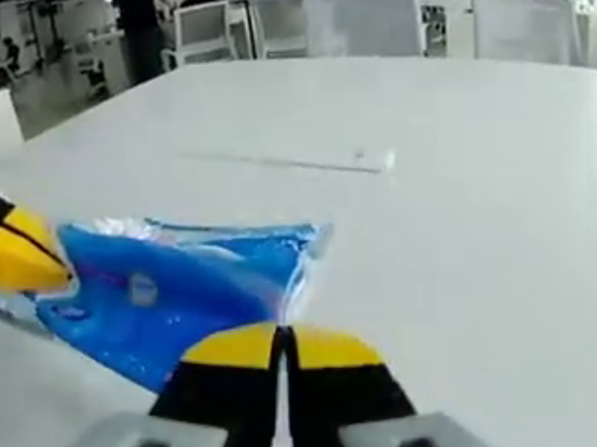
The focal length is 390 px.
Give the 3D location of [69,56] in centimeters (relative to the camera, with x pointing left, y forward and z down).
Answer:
(313.7, 424.6, -217.0)

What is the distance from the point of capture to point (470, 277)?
27.3cm

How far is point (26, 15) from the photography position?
13.159ft

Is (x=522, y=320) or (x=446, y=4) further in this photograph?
(x=446, y=4)

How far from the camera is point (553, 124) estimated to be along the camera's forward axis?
1.538 ft

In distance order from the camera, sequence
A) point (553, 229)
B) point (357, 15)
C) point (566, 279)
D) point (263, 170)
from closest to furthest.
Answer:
point (566, 279)
point (553, 229)
point (263, 170)
point (357, 15)

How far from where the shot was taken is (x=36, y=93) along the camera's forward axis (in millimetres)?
4195

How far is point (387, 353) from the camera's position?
23.2 cm

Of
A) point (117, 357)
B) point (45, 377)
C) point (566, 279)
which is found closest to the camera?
point (117, 357)

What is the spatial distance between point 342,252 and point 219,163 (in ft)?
0.785

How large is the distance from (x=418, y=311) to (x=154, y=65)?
3675 mm

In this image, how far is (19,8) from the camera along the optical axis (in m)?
3.899

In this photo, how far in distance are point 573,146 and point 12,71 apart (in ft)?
20.282

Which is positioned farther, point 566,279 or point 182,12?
point 182,12

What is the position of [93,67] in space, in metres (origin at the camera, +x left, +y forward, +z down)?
(2.499, 3.947, -1.819)

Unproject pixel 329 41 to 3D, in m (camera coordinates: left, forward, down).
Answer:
(-0.131, 1.392, -0.705)

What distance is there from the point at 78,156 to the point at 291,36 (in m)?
1.846

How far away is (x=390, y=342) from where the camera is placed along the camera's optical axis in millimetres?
239

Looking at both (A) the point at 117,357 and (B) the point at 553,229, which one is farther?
(B) the point at 553,229

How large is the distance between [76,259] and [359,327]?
0.178 metres

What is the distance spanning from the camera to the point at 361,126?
0.534 metres

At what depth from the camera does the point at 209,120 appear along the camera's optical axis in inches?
24.87

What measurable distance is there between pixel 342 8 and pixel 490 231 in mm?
1319
